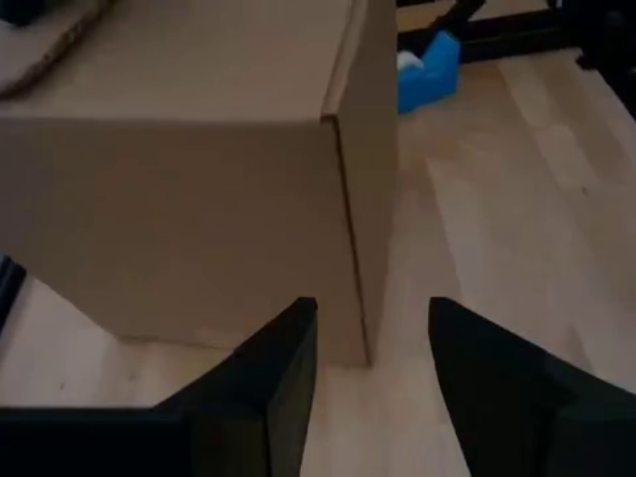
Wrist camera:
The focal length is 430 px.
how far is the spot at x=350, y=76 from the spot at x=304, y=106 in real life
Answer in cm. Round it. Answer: Somewhere around 3 cm.
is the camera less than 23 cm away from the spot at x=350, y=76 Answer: Yes.
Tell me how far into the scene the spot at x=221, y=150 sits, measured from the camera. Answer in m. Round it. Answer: 0.18 m.
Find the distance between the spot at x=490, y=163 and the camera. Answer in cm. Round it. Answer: Roughly 49 cm.
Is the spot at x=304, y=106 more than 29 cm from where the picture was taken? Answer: No.
